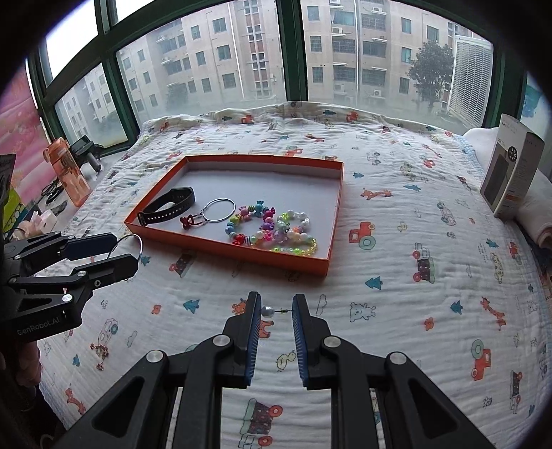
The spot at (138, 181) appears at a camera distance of 43.0 centimeters.
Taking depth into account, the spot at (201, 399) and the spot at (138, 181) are 51.0 centimeters apart.
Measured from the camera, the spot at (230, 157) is 38.0 centimeters away.
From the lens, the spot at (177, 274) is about 24.1 centimeters away.
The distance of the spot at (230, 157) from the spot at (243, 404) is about 36.9 centimeters.
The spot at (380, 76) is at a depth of 43.0 centimeters.
